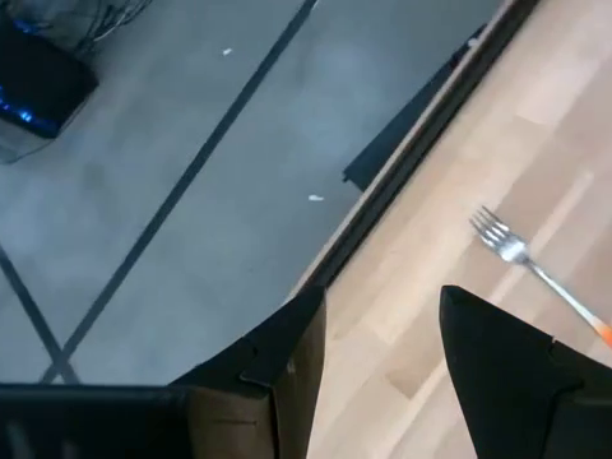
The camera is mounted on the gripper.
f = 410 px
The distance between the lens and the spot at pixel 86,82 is 2.7m.
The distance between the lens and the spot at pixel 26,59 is 2.4m.
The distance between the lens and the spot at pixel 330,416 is 0.4m.
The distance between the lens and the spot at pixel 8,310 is 2.4m.
